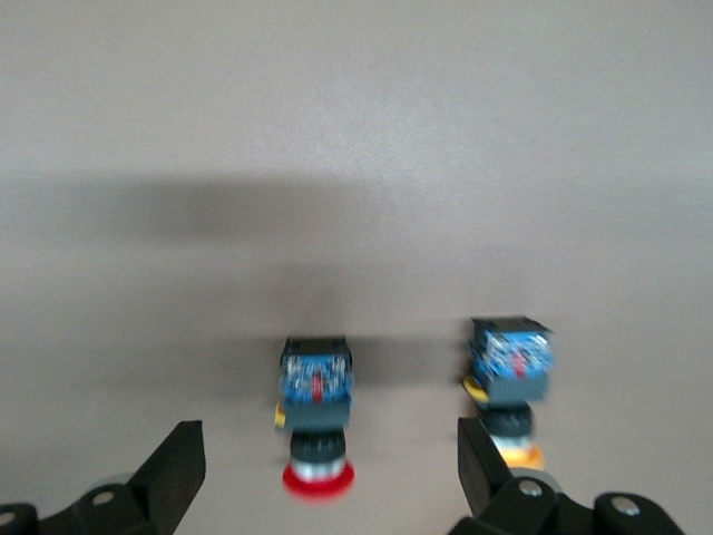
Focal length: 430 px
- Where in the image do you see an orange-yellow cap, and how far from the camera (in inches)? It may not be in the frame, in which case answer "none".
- (521, 457), 9in
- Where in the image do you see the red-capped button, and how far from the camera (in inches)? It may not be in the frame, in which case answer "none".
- (316, 419), 8in
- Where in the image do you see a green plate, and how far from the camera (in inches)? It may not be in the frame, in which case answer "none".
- none
